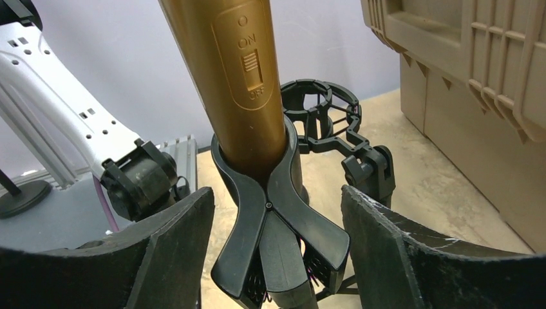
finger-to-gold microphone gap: 3.7 inches
